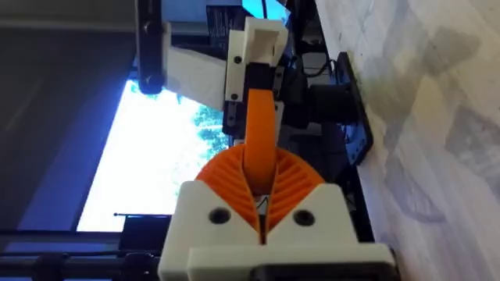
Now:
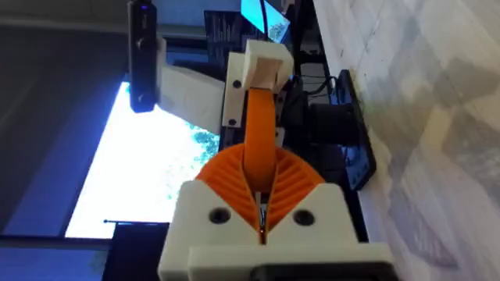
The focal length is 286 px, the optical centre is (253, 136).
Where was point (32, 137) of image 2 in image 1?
[41, 136]
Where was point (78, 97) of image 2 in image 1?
[85, 96]
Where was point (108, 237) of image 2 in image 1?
[119, 230]
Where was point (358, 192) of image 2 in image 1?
[358, 167]
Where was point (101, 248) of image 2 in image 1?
[111, 241]
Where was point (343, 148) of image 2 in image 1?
[342, 127]
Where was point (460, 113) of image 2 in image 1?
[446, 79]
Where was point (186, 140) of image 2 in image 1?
[191, 137]
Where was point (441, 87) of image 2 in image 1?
[429, 57]
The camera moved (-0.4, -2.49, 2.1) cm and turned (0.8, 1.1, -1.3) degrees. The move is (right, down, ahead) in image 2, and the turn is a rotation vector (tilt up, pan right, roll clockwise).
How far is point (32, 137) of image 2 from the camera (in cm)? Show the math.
Match in image 1: (41, 136)
Lens distortion: small
Without the rotation = (41, 136) rotated by (-0.8, -1.1, 1.3) degrees = (32, 135)
Parallax in y = 135 − 137 = -2 px, too small to triangulate
Estimated depth ≈ 276.0 cm
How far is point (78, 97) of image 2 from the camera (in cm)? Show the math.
Match in image 1: (85, 96)
Lens distortion: small
Without the rotation = (85, 96) rotated by (-0.8, -1.1, 1.3) degrees = (79, 96)
Parallax in x = 79 − 78 = 1 px, too small to triangulate
Estimated depth ≈ 306.4 cm
